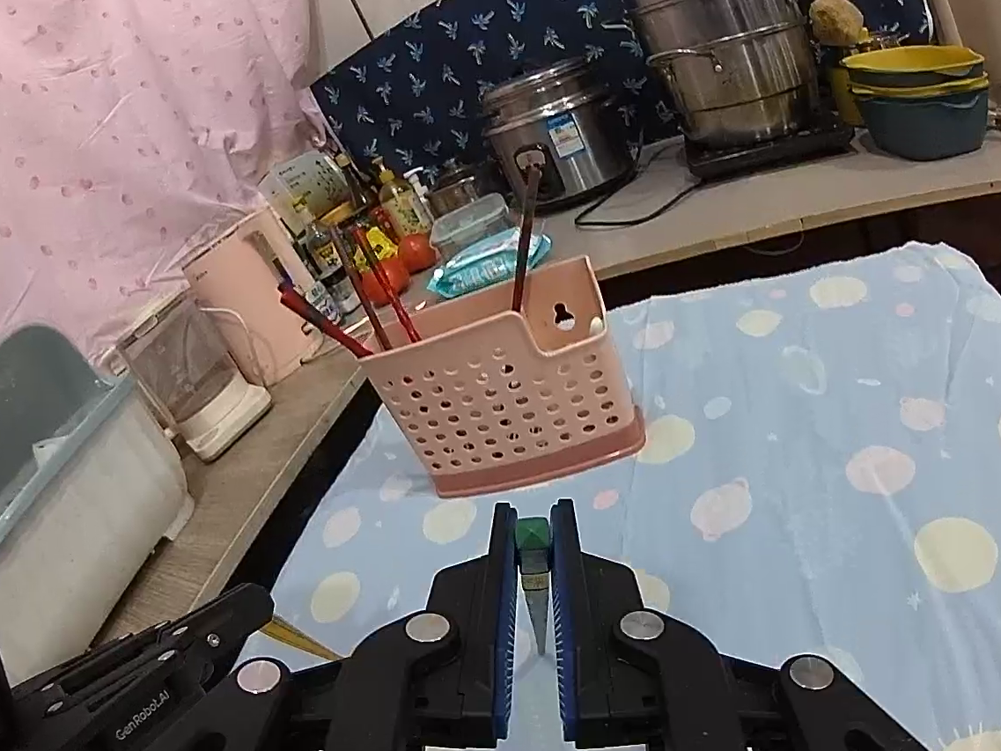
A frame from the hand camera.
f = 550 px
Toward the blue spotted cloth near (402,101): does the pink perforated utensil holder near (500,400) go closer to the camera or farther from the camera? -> Farther
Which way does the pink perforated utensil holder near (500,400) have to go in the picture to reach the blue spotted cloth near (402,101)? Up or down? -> Up
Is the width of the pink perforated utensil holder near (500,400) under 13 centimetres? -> Nope
